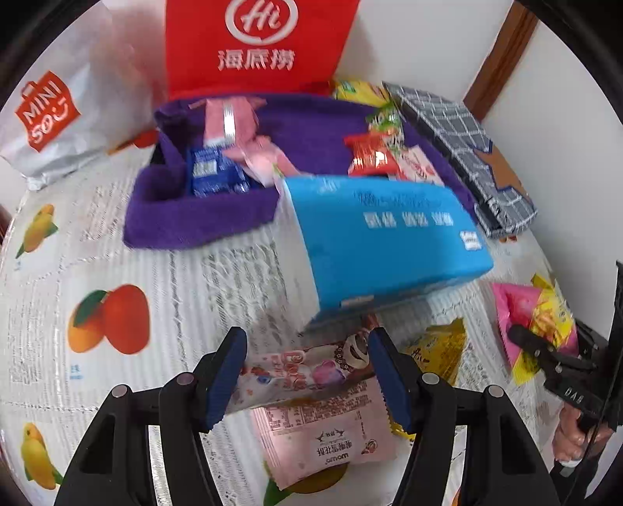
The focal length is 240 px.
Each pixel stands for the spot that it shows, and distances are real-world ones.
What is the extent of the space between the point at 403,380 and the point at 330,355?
2.21 inches

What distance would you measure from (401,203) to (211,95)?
0.273 meters

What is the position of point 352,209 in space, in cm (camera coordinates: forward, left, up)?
(13.2, -2.6, 3.5)

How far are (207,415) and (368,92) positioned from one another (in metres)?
0.452

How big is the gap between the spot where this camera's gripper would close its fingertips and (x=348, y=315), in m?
0.027

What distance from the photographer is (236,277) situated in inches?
6.40

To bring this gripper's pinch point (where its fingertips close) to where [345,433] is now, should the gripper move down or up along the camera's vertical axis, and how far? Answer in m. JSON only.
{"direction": "down", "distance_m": 0.054}

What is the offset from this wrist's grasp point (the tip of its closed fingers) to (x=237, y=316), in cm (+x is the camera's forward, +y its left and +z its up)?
(2.0, 4.6, 0.5)

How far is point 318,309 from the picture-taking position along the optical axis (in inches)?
4.30

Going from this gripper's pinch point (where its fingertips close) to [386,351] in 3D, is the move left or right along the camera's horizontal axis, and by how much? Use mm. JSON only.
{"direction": "right", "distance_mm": 33}

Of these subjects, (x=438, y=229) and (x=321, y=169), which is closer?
(x=438, y=229)

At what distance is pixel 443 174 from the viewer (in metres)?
0.246

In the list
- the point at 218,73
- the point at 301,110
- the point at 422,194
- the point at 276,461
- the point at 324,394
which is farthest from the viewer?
the point at 301,110

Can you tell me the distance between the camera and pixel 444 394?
6.3 centimetres

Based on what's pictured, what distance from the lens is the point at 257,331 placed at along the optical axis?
0.487 ft

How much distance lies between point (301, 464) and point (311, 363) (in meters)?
0.060

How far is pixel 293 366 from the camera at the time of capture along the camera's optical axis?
115 mm

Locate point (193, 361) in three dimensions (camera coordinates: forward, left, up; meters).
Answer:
(0.130, 0.071, -0.056)

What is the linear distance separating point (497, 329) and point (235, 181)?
0.961ft

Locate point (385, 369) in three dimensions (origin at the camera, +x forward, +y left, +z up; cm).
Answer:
(8.8, -3.2, -4.0)

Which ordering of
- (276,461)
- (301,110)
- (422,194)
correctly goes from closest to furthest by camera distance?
(276,461) → (422,194) → (301,110)

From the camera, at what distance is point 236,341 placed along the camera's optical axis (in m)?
0.101

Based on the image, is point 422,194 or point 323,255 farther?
point 422,194

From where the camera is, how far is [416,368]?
0.259 feet

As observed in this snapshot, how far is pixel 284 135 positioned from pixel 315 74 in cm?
10.9

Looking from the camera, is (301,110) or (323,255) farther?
(301,110)

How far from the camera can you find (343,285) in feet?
0.368
